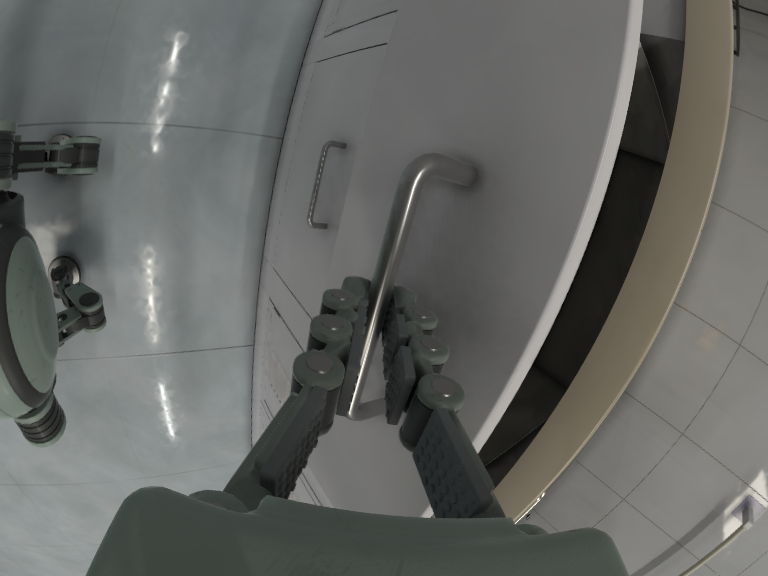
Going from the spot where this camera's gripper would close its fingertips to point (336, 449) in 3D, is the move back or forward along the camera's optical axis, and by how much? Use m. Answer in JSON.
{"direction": "forward", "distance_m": 0.112}

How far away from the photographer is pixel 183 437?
93.6cm

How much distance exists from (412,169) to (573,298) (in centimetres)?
54.6

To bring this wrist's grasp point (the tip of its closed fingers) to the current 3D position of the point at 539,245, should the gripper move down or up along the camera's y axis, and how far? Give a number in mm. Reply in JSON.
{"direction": "up", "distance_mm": 31}

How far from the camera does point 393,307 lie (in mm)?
142

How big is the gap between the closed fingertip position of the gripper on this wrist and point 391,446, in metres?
0.10

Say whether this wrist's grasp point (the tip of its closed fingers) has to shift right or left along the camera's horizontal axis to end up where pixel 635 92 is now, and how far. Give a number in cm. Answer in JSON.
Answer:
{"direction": "right", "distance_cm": 26.2}

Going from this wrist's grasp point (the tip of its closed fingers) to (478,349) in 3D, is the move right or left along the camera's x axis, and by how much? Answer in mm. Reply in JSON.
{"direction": "right", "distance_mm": 48}

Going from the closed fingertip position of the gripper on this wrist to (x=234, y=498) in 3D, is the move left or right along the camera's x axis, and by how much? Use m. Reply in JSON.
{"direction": "left", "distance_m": 0.023}

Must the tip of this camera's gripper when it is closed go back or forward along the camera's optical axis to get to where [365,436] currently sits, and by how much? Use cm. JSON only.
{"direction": "forward", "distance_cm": 7.5}

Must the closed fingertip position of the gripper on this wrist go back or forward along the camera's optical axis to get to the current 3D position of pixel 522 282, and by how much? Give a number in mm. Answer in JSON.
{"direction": "back", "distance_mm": 21}

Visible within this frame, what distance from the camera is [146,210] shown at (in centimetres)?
61.0

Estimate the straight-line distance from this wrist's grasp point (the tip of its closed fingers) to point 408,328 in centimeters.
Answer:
2.8

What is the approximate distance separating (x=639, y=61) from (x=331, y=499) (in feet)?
1.62

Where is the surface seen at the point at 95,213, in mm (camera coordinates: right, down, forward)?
(-652, -168, 531)

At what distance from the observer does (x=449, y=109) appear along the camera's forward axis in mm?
152

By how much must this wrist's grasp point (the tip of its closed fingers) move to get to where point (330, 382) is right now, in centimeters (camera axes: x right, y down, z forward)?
(-1.0, 1.1, -6.4)

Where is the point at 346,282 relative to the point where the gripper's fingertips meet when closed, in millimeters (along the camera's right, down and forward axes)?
(-13, -17, 2)

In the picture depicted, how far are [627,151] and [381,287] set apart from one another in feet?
1.88

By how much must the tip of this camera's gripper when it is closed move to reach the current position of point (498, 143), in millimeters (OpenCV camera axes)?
(55, -78, -17)
